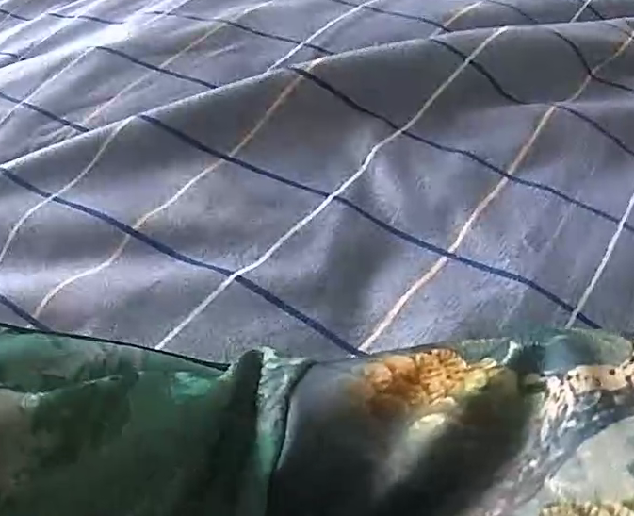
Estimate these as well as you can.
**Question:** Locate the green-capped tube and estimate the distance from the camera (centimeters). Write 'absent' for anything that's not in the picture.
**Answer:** absent

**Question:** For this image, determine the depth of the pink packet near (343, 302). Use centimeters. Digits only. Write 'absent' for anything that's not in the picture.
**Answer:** absent

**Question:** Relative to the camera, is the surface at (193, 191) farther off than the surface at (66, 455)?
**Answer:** yep

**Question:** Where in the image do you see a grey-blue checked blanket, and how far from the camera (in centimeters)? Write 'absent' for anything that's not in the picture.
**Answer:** (409, 93), 23.0 cm

